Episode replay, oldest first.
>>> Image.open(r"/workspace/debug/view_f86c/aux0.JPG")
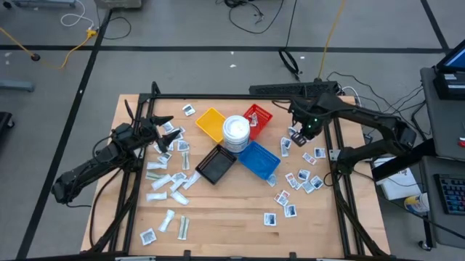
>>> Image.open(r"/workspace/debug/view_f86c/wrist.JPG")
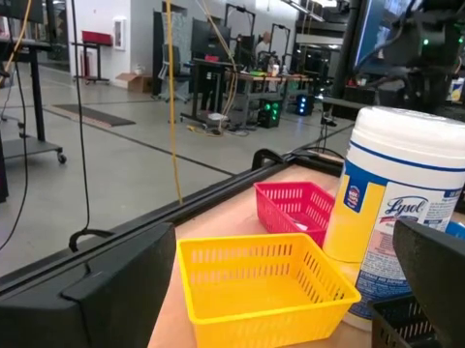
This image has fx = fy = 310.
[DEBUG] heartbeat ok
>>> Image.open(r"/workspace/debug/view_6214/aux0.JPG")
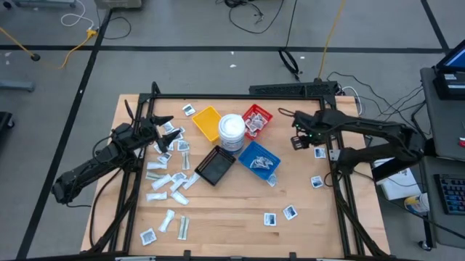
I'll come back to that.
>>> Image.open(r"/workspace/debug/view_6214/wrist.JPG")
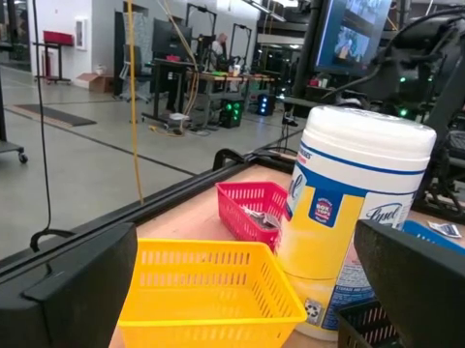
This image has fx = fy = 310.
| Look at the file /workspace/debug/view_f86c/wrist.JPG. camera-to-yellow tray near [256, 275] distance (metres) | 0.35 |
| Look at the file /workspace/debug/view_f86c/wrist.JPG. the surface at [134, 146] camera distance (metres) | 2.86 |
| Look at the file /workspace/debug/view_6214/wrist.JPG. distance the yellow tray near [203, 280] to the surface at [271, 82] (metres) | 4.38 |
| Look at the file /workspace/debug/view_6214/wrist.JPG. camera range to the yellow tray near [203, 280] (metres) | 0.33 |
